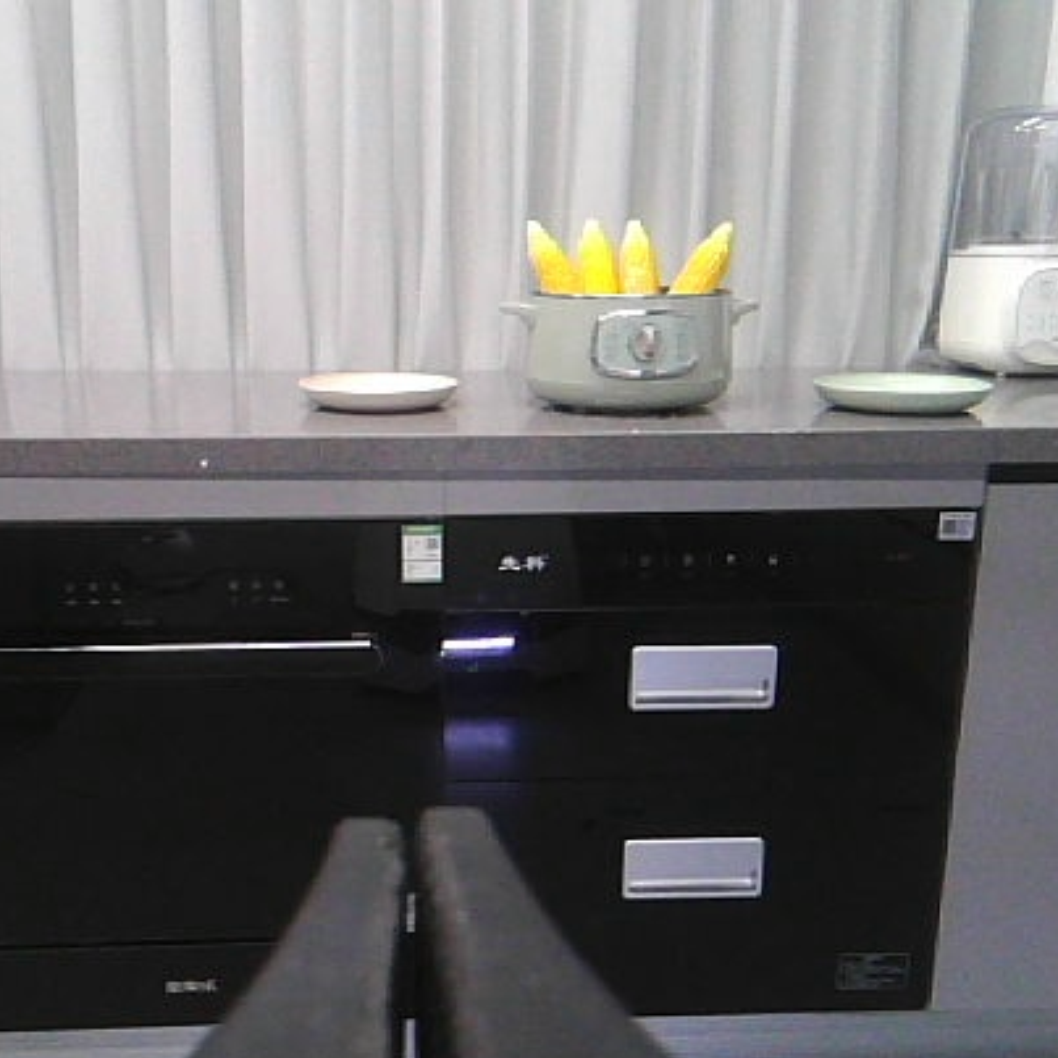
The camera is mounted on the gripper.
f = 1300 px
the pot @ 631,353 overall length - 0.23 metres
breadth of the pot @ 631,353 - 0.13 metres
closer: the corn @ 707,263 or the white blender - the corn
distance from camera to the pot @ 631,353 - 1.43 metres
estimated depth of the white plate @ 350,392 - 1.49 metres
